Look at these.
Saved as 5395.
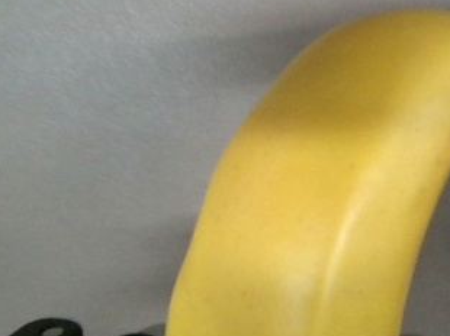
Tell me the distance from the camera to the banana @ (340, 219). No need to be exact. approx. 95 millimeters
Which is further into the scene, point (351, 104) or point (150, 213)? point (150, 213)
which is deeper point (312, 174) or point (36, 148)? point (36, 148)
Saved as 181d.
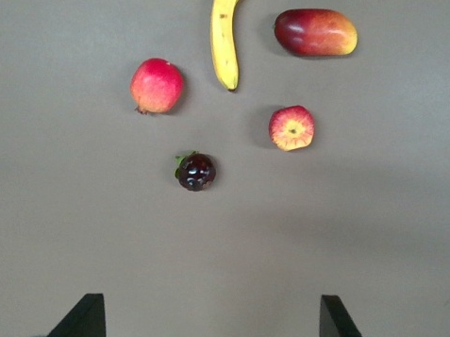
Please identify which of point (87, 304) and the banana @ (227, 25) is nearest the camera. point (87, 304)
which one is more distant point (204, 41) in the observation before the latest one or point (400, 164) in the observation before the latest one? point (204, 41) in the observation before the latest one
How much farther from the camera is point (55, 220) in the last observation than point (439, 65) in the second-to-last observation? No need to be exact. 534 millimeters
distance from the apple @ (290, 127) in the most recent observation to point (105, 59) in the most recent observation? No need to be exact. approx. 313 millimeters
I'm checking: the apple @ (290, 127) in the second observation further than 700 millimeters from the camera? no
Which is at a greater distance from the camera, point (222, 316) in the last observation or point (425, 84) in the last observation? point (222, 316) in the last observation
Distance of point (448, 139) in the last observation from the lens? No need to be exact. approx. 583 millimeters
